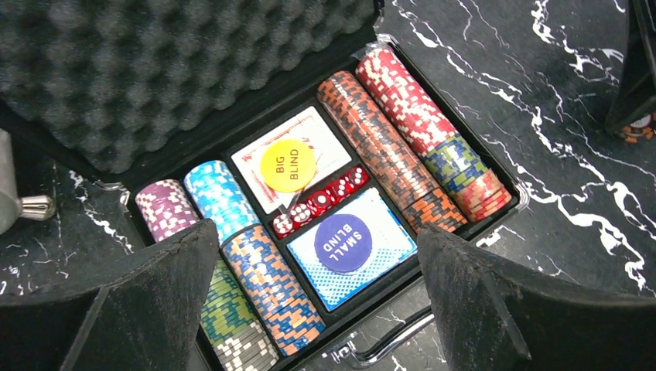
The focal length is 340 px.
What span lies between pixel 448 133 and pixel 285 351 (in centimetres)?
21.7

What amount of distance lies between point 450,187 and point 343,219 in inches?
3.73

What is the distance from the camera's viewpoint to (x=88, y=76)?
0.225m

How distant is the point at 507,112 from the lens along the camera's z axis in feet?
1.099

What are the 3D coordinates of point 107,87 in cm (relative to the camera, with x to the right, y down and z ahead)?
(-15.3, -7.2, 23.6)

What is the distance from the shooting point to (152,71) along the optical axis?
245 mm

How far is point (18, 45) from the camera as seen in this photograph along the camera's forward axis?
193 mm

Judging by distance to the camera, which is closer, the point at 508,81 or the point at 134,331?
the point at 134,331

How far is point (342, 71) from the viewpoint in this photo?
0.997 feet

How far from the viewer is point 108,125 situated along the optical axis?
0.257 metres

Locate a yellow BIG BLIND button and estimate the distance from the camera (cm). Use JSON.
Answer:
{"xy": [288, 164], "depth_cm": 29.1}

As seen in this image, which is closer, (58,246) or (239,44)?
(239,44)

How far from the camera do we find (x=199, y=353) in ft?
0.847

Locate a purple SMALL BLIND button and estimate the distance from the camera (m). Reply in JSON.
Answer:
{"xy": [344, 243], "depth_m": 0.270}

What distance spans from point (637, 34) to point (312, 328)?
0.357 meters

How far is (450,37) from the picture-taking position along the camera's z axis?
35.9cm

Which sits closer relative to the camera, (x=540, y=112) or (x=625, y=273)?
(x=625, y=273)

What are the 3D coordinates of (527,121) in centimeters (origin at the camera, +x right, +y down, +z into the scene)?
(20.5, -6.7, 33.2)

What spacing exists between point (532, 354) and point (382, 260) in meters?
0.209
